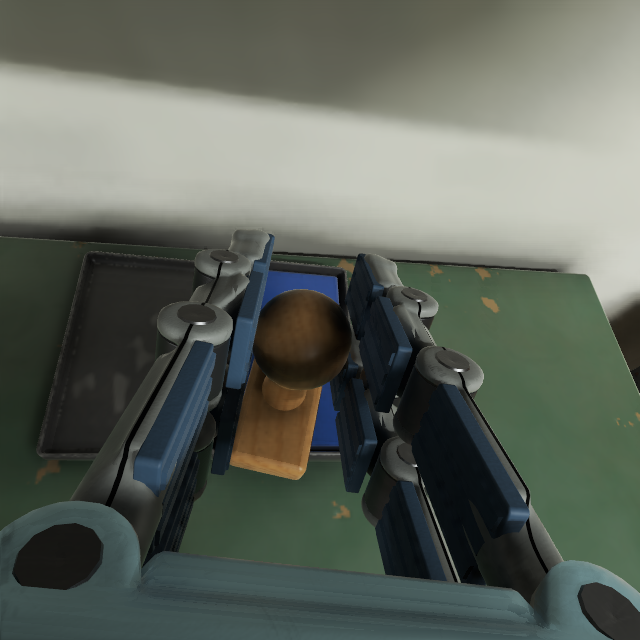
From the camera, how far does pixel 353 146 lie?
0.24 m

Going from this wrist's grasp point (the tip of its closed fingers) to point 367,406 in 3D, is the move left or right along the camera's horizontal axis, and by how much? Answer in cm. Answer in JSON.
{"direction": "right", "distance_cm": 1.9}

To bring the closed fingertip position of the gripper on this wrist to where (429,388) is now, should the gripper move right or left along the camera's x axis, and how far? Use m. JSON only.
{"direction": "right", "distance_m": 0.029}

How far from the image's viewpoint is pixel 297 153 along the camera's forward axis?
0.24 metres

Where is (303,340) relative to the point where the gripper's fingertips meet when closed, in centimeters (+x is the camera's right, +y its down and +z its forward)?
(0.1, 0.2, -1.5)

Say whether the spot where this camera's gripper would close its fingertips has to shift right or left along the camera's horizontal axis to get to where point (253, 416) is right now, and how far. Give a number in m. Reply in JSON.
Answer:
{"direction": "left", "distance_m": 0.020}

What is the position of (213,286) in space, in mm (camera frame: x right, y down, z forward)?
(-26, -8, 113)

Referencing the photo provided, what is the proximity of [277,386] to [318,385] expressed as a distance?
29mm

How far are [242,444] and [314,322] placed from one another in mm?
65

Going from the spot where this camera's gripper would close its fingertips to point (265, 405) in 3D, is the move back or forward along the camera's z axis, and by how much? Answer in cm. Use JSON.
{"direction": "forward", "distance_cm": 3.2}

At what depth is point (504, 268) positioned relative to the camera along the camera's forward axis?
352mm

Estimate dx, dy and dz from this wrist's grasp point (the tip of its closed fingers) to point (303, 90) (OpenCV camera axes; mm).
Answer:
(-2, -107, 58)

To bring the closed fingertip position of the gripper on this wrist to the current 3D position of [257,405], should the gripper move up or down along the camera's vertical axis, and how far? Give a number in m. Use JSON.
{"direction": "down", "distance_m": 0.029}

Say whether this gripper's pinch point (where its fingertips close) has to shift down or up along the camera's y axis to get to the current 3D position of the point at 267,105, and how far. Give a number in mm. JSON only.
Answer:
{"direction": "up", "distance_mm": 102}

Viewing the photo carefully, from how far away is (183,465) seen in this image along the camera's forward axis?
7.8 centimetres

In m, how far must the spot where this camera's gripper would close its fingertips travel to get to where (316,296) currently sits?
0.01

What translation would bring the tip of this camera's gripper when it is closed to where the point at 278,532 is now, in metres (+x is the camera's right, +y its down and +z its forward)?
(-0.014, 0.093, 0.064)

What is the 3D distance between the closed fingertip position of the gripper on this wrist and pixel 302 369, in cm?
1.7

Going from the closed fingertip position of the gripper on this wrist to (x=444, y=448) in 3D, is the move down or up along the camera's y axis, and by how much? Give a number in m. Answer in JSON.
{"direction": "down", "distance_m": 0.020}
